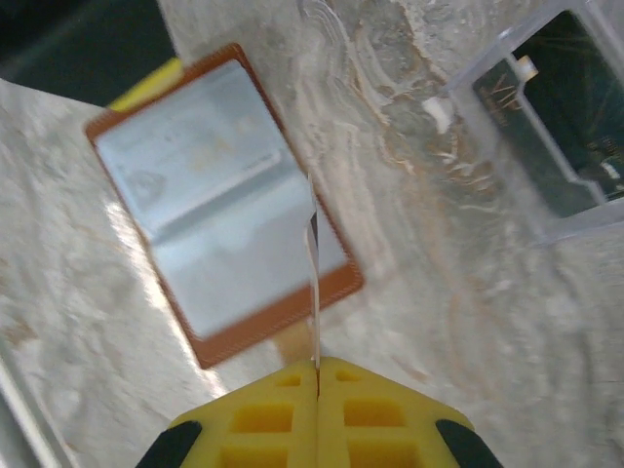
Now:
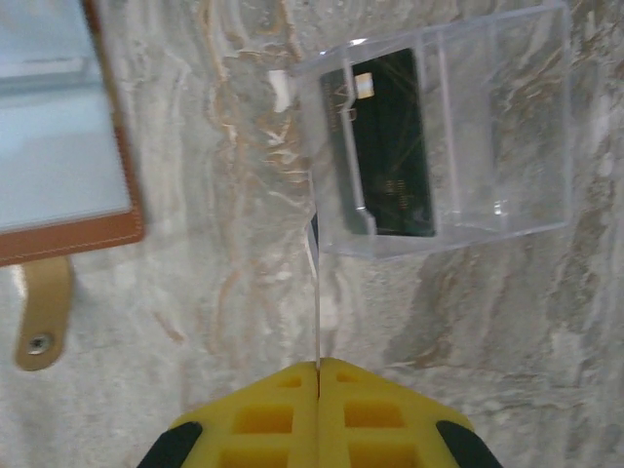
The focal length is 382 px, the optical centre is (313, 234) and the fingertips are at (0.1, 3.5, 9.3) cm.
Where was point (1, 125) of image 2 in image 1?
[237, 224]
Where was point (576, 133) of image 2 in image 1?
out of view
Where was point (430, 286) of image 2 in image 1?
out of view
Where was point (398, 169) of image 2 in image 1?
[597, 127]
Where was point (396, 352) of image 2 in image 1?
out of view
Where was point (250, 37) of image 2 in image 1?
[396, 83]
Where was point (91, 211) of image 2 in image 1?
[316, 272]
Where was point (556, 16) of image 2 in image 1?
out of view
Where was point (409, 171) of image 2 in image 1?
[612, 124]
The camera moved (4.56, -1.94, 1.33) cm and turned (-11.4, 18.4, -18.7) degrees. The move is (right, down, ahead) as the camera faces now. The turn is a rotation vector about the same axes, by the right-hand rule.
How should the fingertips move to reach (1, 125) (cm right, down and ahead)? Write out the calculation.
Match in image 1: (237, 224)
Lens distortion: small
Corrected for the turn = (237, 224) rotated by (11.4, -18.4, 18.7) degrees = (115, 91)
Disparity in x = 115 - 1 = 114 px
Pixels from centre = 115 - 313 = -198 px
Depth = (focal length × move right - pixels from centre × move ahead) / disparity = (382 × 4.56 - (-198) × 1.33) / 114 = (1741.92 - (-263.34)) / 114 = 2005.26 / 114 = 17.6 cm
Right of the camera ≈ -14.6 cm
Down from the camera ≈ -5.0 cm
Offset = (right, down, depth) - fingertips = (-14.6, -5.0, 17.6) - (0.1, 3.5, 9.3) = (-14.7, -8.5, 8.3) cm
Would the fingertips close on that exact spot? no
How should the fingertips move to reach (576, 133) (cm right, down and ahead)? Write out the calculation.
Match in image 1: out of view, so can't triangulate
Estimated depth ≈ 25.6 cm
Right of the camera ≈ 17.9 cm
Down from the camera ≈ -6.9 cm
Offset = (right, down, depth) - fingertips = (17.9, -6.9, 25.6) - (0.1, 3.5, 9.3) = (17.8, -10.4, 16.3) cm
Would the fingertips close on that exact spot? no
